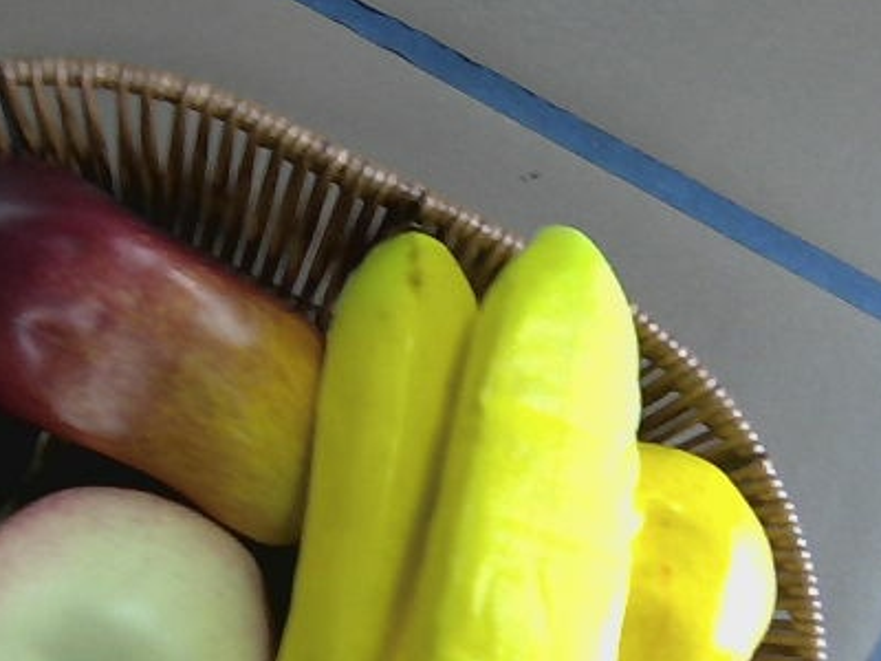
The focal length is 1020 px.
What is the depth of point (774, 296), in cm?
29.3
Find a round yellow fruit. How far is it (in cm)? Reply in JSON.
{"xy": [699, 613], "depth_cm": 19.4}
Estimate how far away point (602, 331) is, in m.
0.159
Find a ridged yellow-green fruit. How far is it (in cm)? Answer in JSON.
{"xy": [507, 651], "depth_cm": 14.1}
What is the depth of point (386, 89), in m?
0.285
